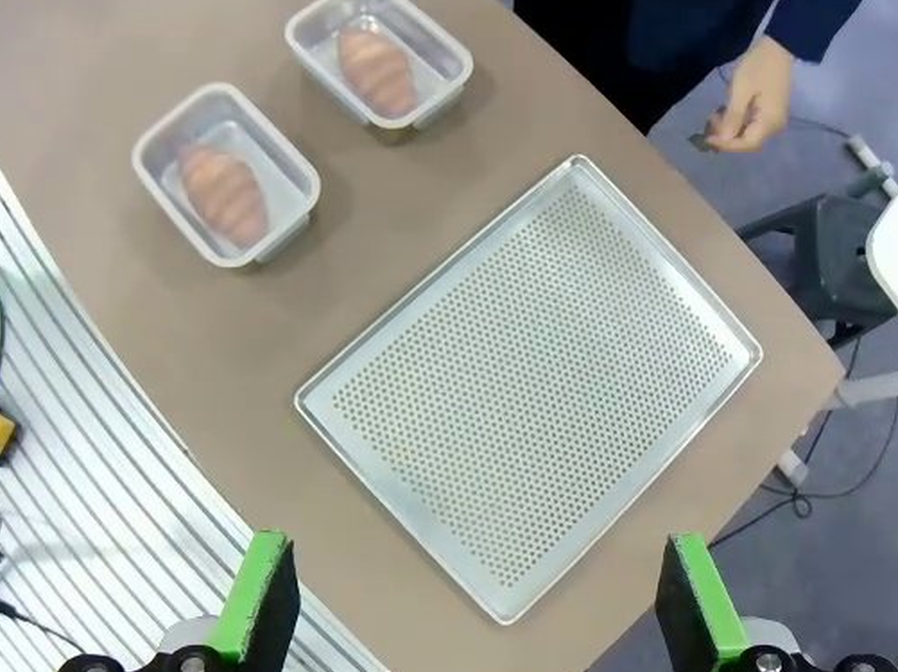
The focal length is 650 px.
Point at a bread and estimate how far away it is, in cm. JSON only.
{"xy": [221, 187], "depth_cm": 59.9}
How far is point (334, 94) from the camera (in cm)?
62.3
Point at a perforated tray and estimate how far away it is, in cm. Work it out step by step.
Pixel: (508, 407)
Endpoints: (433, 273), (637, 494)
Span in pixels = sqrt((637 - 433)^2 + (494 - 273)^2) = 301 px
Actual span ≈ 30.7 cm
Depth = focal length * actual span / span in pixels = 650 * 30.7 / 301 = 66.3 cm
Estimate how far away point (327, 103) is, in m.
0.669
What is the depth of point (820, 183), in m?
1.771
